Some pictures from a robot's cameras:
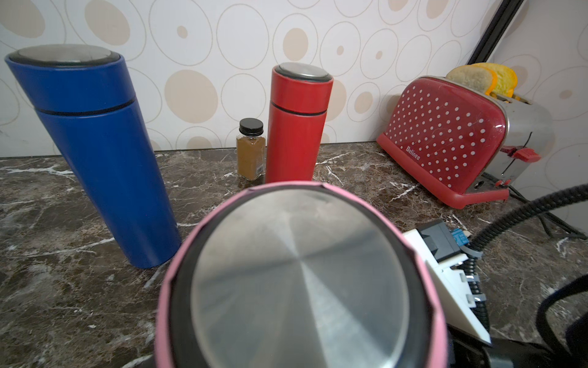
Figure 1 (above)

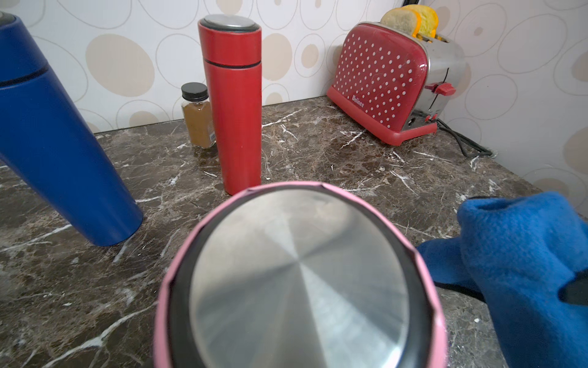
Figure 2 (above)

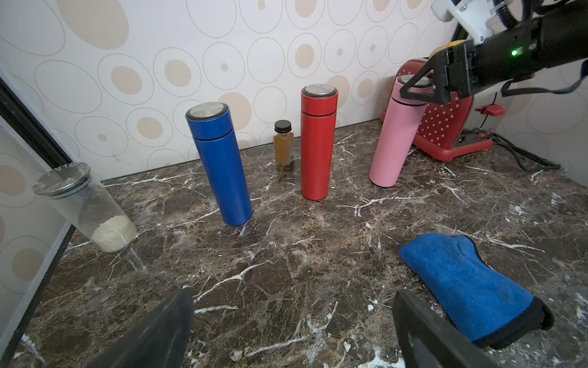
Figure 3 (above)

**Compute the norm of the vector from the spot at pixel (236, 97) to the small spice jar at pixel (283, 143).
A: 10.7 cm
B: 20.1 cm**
B

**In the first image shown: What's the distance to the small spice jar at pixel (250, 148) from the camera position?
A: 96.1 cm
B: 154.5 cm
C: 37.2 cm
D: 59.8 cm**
C

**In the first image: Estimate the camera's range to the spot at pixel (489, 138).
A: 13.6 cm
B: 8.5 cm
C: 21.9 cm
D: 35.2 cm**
D

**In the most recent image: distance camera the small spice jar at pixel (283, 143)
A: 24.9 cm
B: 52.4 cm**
B

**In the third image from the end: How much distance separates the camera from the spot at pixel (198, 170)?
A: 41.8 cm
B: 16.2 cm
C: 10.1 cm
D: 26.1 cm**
A

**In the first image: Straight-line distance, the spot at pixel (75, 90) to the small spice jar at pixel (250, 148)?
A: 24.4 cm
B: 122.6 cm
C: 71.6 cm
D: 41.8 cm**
A

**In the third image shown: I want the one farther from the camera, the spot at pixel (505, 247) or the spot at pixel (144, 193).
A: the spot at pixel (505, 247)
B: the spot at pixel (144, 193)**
B

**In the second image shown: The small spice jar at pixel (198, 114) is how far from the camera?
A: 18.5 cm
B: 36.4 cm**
B

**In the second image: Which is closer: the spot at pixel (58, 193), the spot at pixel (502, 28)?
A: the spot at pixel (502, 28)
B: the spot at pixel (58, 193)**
B

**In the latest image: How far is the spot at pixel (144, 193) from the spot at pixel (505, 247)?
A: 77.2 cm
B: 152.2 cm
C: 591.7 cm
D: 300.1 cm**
A

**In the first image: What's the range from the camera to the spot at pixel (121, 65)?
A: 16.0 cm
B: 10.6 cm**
A

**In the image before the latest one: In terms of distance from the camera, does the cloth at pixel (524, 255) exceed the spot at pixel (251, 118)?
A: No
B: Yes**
A

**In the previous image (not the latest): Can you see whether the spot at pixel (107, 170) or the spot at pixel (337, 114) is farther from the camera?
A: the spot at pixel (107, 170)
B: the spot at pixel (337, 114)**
B

